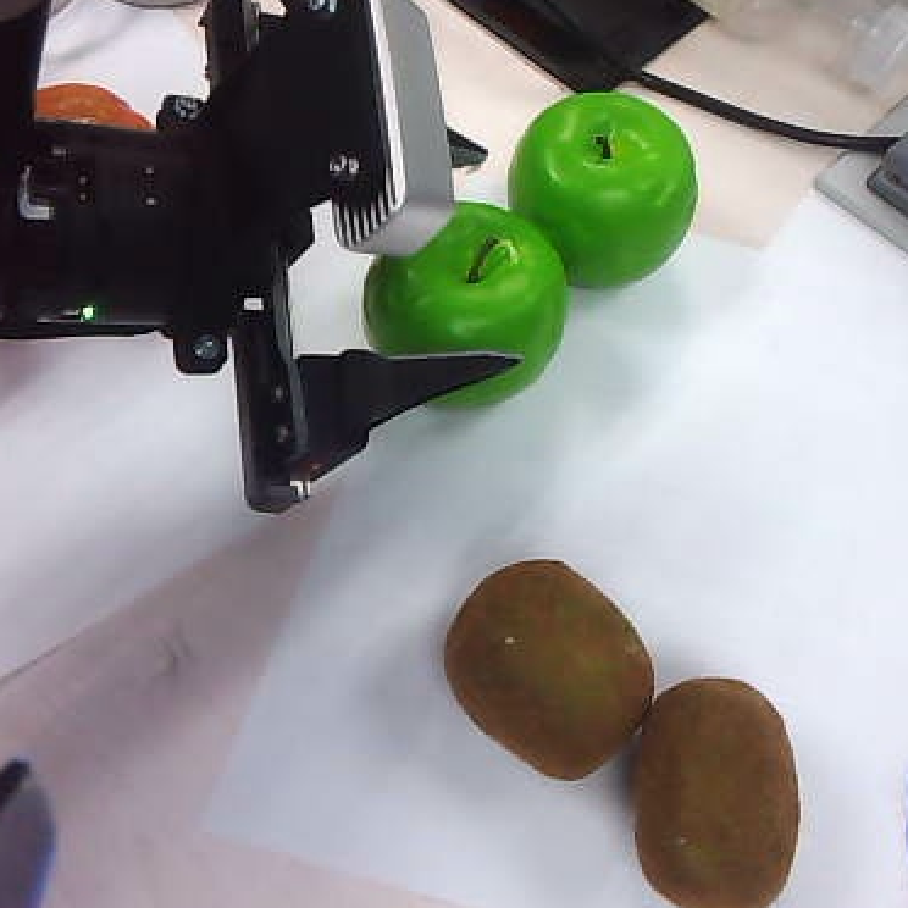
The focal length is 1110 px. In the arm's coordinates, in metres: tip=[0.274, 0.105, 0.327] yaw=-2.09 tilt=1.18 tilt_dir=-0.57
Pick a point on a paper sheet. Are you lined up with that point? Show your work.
Paper sheet: pixel (879, 565)
Where the gripper would land if lowered straight down: below the picture
Error right in the picture ≈ 0.162 m
Error up in the picture ≈ 0.165 m
Picture right, in the arm's axes = (cos(yaw), sin(yaw)) = (cos(-2.09), sin(-2.09)) = (-0.496, -0.868)
Picture up, in the arm's axes = (-sin(yaw), cos(yaw)) = (0.868, -0.496)
Move = error right · picture right + error up · picture up = 0.162 · (-0.496, -0.868) + 0.165 · (0.868, -0.496) = (0.063, -0.222) m
Goal = tip + move = (0.274, 0.105) + (0.063, -0.222) = (0.337, -0.117) m
Distance to move = √(0.063² + (-0.222)²) = 0.231 m
Lined up (within 0.02 m)? 0.231 ≥ 0.02, so no
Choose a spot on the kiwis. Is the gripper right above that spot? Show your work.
Kiwis: pixel (547, 665)
Where the gripper would land if lowered straight down: below the picture
Error right in the picture ≈ 0.027 m
Error up in the picture ≈ 0.098 m
Picture right, in the arm's axes = (cos(yaw), sin(yaw)) = (cos(-2.09), sin(-2.09)) = (-0.496, -0.868)
Picture up, in the arm's axes = (-sin(yaw), cos(yaw)) = (0.868, -0.496)
Move = error right · picture right + error up · picture up = 0.027 · (-0.496, -0.868) + 0.098 · (0.868, -0.496) = (0.072, -0.072) m
Goal = tip + move = (0.274, 0.105) + (0.072, -0.072) = (0.346, 0.033) m
Distance to move = √(0.072² + (-0.072)²) = 0.102 m
Lined up (within 0.02 m)? 0.102 ≥ 0.02, so no
